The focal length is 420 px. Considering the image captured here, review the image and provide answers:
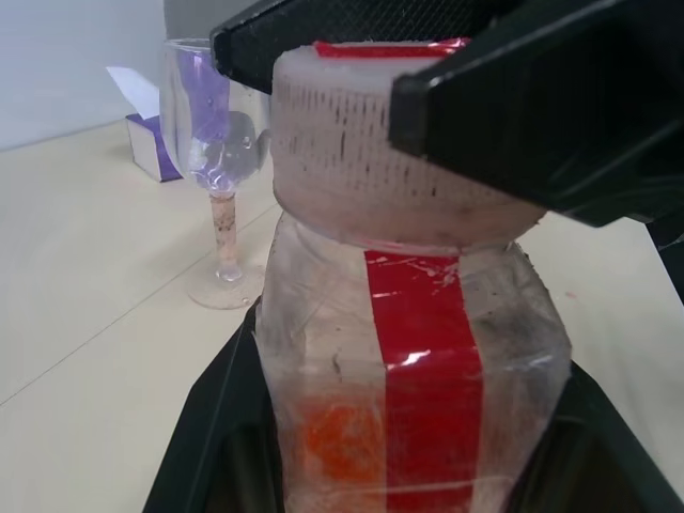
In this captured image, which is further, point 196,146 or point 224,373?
point 196,146

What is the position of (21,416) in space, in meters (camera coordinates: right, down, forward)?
(-0.170, 0.082, 0.220)

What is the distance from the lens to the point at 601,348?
298 mm

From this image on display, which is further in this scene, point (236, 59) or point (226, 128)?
point (226, 128)

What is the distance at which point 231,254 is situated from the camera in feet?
1.041

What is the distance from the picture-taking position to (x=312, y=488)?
6.1 centimetres

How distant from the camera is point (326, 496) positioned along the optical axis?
0.198 ft

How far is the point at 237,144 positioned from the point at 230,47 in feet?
0.662

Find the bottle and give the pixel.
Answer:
(413, 354)

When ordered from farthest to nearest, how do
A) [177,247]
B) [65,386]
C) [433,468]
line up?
[177,247], [65,386], [433,468]

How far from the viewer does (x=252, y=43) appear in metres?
0.070

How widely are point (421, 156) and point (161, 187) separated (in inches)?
19.09

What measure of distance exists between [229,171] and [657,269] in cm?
40.1

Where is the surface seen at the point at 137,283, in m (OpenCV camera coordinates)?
(-0.160, 0.018, 0.325)

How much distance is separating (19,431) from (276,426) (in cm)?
22.6

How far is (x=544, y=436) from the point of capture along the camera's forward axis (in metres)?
0.060

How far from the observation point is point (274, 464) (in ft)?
0.201

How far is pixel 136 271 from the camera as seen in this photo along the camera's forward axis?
339 mm
